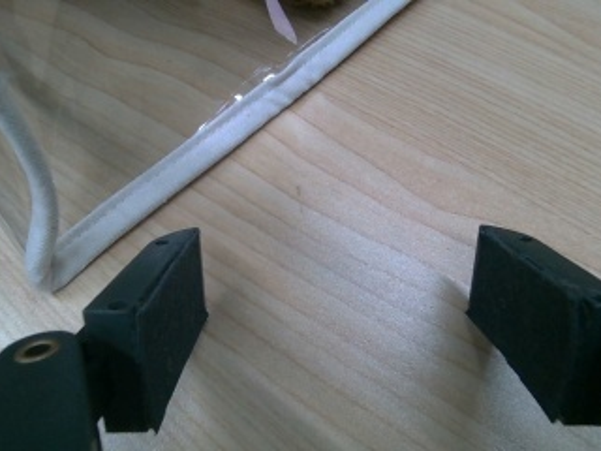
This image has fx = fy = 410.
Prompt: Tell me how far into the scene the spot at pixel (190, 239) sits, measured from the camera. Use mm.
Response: 84 mm.

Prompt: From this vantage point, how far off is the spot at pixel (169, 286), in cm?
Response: 7.2 cm.

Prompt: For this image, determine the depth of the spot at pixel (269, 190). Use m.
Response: 0.126 m.

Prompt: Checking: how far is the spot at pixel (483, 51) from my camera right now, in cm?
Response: 15.7 cm.

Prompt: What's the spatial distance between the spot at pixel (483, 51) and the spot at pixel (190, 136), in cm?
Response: 11.6 cm.

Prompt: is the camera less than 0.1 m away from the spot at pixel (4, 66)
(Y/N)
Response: N.

